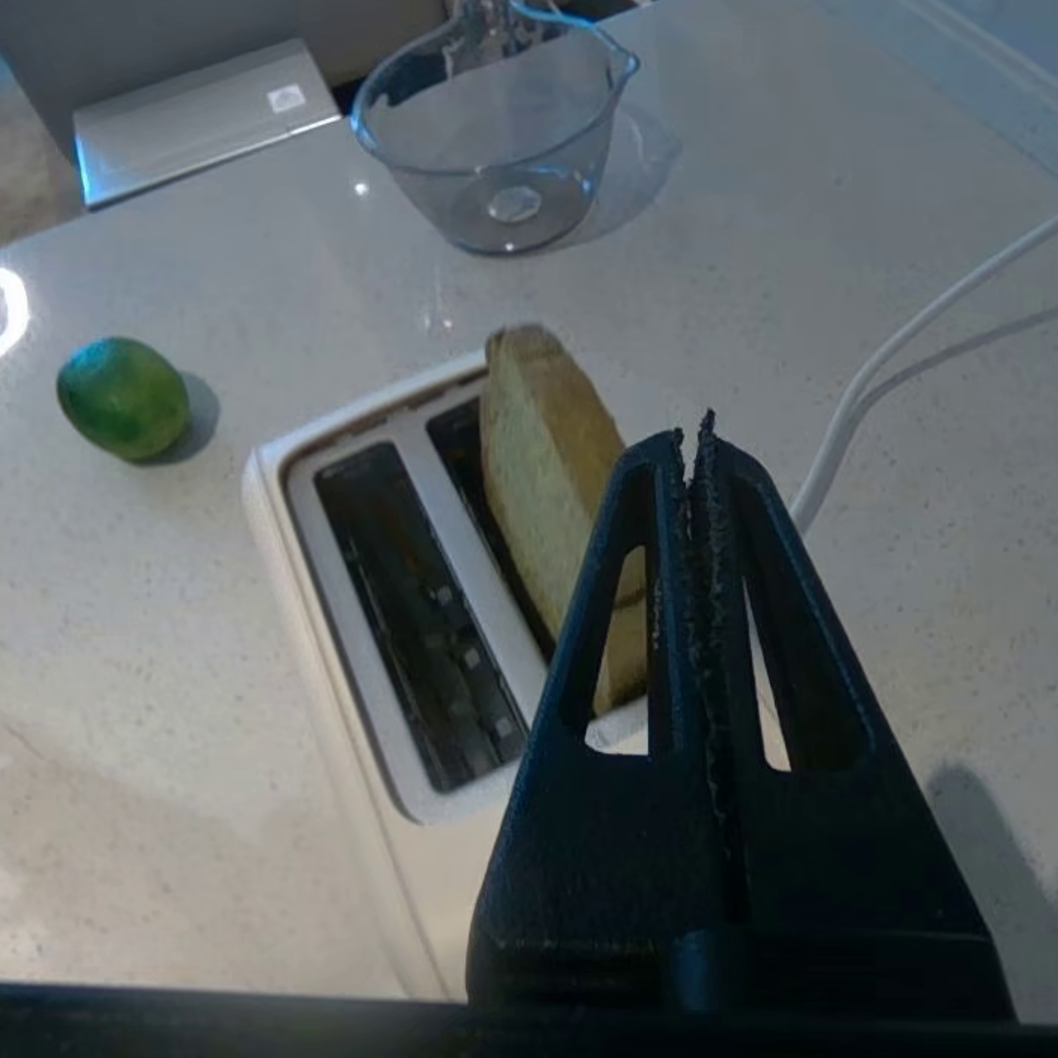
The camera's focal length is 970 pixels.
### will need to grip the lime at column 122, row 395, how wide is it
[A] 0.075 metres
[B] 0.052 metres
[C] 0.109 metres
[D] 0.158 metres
A

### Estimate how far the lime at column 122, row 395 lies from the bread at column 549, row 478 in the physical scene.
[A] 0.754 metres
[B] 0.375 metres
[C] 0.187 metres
B

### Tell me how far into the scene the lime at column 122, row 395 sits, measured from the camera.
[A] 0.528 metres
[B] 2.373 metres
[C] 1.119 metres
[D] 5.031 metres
A

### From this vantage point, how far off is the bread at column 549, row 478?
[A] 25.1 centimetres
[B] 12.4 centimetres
A

